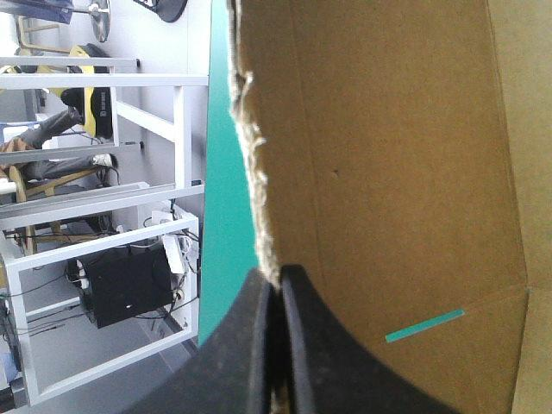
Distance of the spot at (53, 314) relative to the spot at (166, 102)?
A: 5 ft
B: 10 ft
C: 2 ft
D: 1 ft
A
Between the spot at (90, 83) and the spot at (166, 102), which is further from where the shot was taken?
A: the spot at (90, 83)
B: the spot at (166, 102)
B
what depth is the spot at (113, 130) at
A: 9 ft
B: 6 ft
A
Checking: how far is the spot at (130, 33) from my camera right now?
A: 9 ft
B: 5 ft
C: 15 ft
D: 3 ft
A
